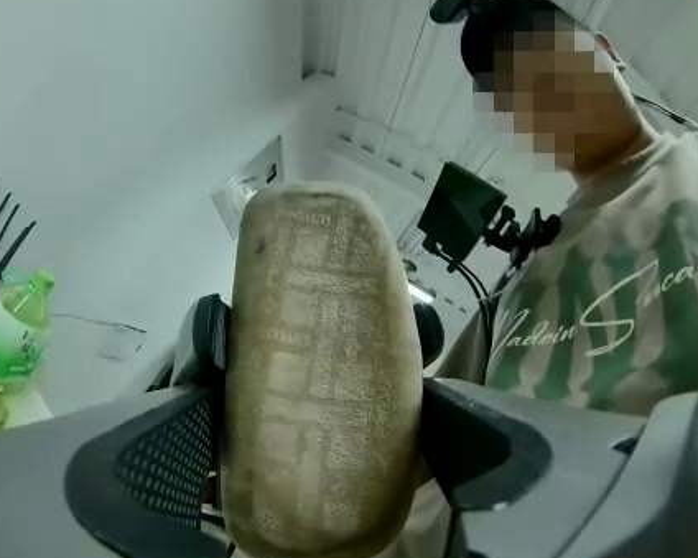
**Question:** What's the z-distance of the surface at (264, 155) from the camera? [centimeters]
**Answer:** approximately 134.8 cm

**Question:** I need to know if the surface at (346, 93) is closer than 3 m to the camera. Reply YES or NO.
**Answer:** YES

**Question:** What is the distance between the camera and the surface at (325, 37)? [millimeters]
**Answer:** approximately 1307 mm

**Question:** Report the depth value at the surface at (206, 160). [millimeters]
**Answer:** approximately 1092 mm

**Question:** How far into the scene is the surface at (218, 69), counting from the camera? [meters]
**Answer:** approximately 0.863 m

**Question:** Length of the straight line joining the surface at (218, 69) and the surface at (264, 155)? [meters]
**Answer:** approximately 0.557 m

